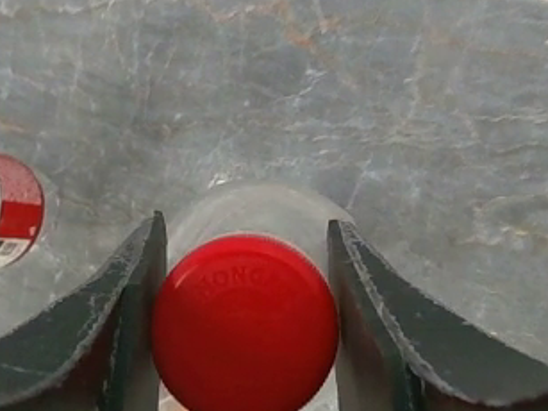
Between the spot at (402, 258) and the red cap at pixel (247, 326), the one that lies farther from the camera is the spot at (402, 258).
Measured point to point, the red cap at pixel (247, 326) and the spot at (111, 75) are 30.4 cm apart.
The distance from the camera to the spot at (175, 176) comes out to 38.3 cm.
